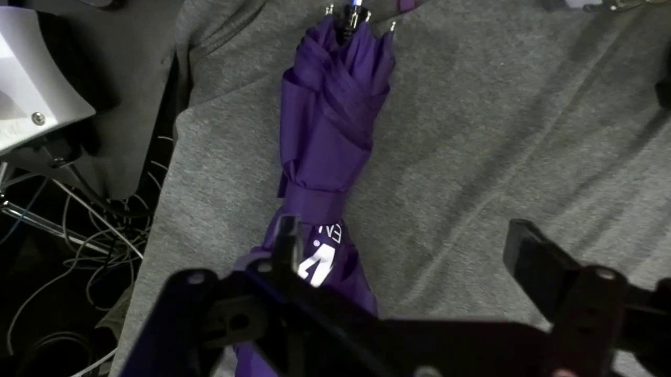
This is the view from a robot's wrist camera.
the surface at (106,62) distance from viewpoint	0.278 meters
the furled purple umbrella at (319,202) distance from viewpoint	0.251 meters
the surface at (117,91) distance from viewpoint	0.284 meters
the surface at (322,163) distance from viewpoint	0.239 meters
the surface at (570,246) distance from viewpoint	0.338 meters
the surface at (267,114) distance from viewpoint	0.292 meters
